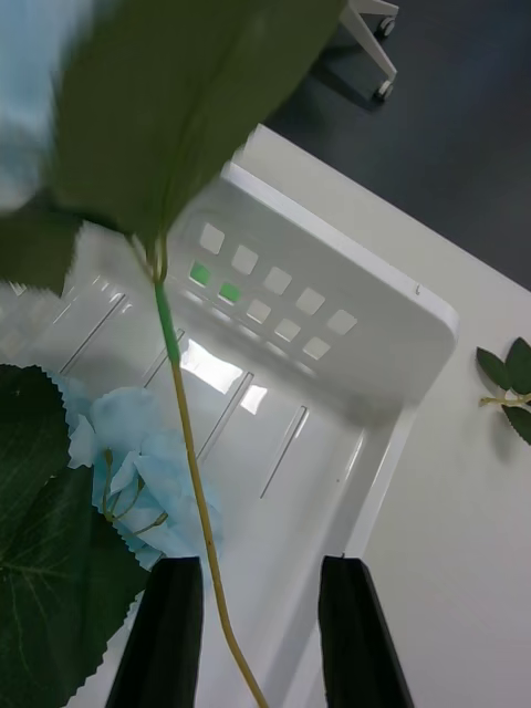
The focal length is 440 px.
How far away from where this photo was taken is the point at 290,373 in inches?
13.10

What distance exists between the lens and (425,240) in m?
0.441

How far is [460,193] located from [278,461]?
5.600ft

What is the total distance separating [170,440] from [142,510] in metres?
0.039

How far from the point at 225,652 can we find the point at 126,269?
0.854 feet

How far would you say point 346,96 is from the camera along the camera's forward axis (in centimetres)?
169.2

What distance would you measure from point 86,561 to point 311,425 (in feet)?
0.601

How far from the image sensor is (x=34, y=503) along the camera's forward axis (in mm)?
177

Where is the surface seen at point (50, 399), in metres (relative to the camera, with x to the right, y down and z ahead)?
(-0.101, 0.022, 0.206)

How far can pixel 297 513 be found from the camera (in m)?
0.298

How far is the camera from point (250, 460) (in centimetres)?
30.2

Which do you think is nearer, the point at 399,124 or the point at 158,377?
the point at 158,377

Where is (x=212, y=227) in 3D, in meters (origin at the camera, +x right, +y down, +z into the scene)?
(-0.031, -0.078, 0.267)

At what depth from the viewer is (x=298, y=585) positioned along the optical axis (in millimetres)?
281

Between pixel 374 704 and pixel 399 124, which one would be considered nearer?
pixel 374 704

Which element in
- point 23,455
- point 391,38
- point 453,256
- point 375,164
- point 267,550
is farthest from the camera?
point 391,38

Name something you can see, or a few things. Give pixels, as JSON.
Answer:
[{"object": "thin hydrangea stem", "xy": [194, 464]}]

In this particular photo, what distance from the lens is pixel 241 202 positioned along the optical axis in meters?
0.246
